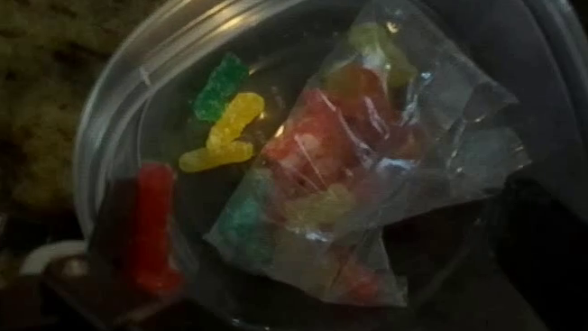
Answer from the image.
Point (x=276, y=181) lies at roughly 252 mm from the camera.
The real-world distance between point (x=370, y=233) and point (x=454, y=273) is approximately 43 mm.
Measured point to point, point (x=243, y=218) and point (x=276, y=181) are 21 mm apart.
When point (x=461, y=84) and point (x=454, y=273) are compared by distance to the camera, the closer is point (x=461, y=84).
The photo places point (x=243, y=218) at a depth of 259 mm.
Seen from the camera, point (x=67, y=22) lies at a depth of 242 mm.
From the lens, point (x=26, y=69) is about 244 mm away.
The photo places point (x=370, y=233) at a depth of 259 mm.
